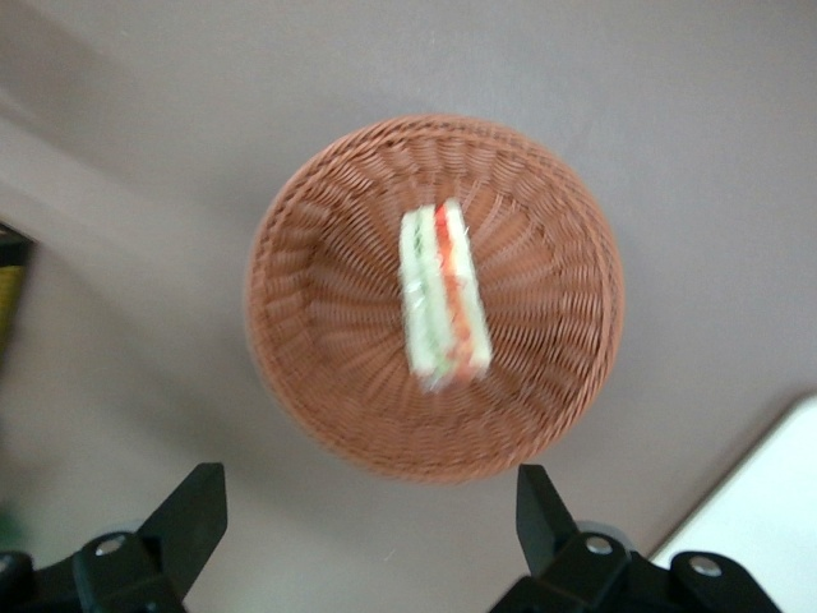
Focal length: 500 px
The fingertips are 11.1 inches off the table.
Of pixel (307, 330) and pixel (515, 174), pixel (515, 174) is higher.
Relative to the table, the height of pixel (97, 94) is 0.0 inches.
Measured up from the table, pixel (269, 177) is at 0.0 inches.
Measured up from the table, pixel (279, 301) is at 1.5 inches.
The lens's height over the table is 16.8 inches.
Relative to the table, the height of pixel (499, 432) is 1.4 inches.
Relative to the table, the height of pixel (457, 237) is 2.0 inches.
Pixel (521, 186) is 1.3 inches above the table.
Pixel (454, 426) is 0.8 inches above the table.
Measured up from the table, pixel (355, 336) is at 0.6 inches.
